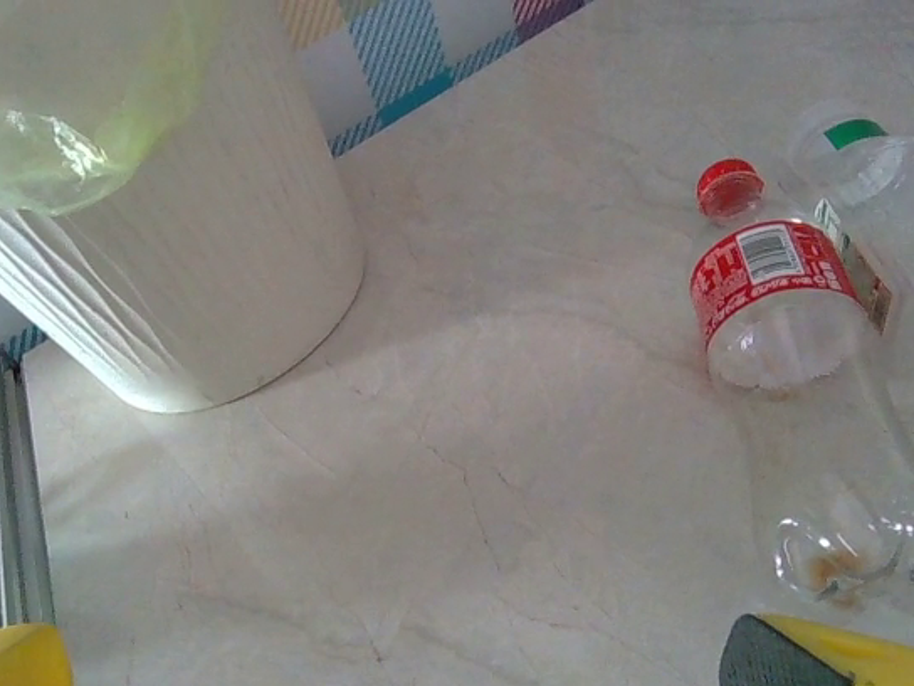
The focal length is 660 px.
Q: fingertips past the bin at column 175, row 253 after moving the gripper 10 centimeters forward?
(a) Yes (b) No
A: (b) No
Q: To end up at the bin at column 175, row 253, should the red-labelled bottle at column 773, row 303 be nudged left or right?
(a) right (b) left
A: (b) left
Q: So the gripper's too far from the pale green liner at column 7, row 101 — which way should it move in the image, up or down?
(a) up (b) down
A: (a) up
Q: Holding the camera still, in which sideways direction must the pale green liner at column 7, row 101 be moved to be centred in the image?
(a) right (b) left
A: (a) right
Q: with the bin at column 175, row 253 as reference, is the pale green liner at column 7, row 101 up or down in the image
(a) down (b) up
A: (b) up
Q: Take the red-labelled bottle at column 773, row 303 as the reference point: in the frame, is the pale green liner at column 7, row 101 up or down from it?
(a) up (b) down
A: (a) up
